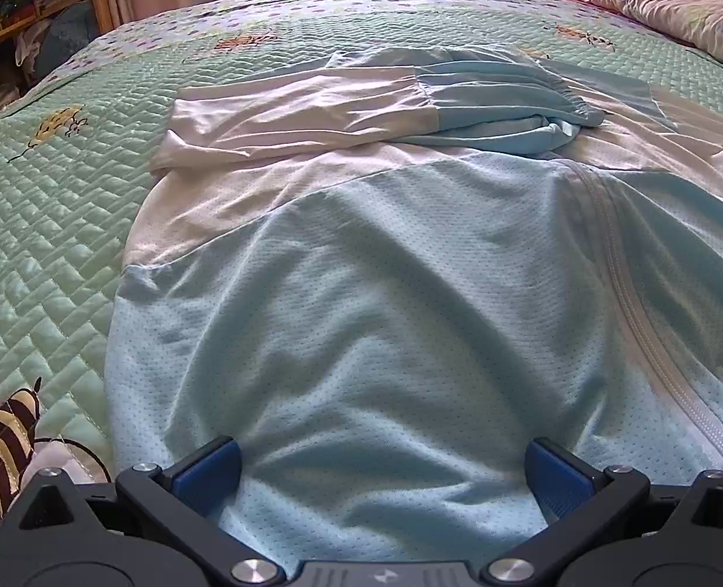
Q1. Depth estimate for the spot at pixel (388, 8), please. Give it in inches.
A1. It's 29.4 inches away.

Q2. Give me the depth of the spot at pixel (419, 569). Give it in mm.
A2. The spot at pixel (419, 569) sits about 57 millimeters away.

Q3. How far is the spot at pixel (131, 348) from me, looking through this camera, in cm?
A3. Approximately 16.3 centimeters.

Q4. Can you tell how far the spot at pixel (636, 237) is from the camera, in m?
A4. Depth: 0.177 meters.

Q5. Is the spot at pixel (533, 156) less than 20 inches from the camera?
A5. Yes.

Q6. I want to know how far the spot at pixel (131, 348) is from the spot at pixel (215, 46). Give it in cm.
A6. That's roughly 60.8 centimeters.

